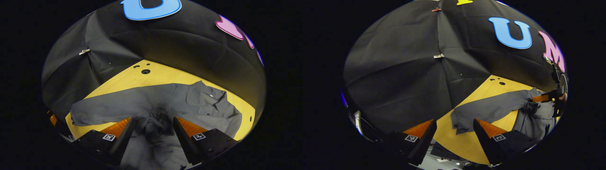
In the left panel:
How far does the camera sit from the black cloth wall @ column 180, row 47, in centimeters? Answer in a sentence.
The black cloth wall @ column 180, row 47 lies at roughly 28.7 cm from the camera.
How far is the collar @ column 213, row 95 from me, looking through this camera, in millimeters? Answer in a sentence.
Measured from the camera, the collar @ column 213, row 95 is 270 mm away.
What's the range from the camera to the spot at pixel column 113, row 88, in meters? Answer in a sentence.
The distance from the camera to the spot at pixel column 113, row 88 is 0.353 m.
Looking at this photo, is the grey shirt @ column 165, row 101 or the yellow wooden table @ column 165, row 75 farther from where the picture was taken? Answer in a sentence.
Ranking the grey shirt @ column 165, row 101 and the yellow wooden table @ column 165, row 75 by depth, the farther comes out as the yellow wooden table.
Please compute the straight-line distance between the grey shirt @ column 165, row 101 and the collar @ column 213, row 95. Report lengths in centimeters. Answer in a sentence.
The vector from the grey shirt @ column 165, row 101 to the collar @ column 213, row 95 has a length of 24.6 cm.
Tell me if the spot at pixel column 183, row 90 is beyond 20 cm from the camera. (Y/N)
Y
